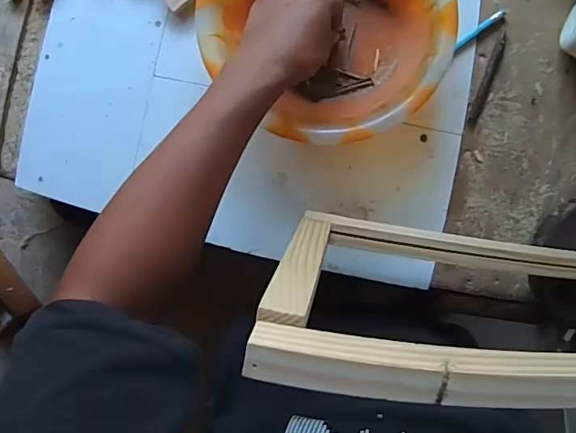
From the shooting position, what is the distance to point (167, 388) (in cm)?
26.1

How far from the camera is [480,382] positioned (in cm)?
22.8

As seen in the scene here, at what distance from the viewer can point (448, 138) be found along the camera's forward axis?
19.31 inches

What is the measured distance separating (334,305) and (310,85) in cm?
45.3

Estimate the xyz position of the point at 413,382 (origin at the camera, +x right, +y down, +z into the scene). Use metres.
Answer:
(0.060, 0.082, 0.231)

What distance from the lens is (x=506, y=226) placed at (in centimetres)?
49.3

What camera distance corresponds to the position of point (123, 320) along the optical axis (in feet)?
0.974

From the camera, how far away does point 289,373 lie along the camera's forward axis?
0.236 metres

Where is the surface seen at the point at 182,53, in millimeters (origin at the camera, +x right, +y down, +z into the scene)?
(-113, -173, 515)

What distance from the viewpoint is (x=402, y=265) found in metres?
0.503

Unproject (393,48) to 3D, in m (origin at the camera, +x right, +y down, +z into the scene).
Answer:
(0.108, -0.165, 0.483)

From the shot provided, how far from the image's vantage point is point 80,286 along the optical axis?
31.4 centimetres

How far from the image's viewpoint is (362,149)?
0.501 m

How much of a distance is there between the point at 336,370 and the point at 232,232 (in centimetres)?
30.4
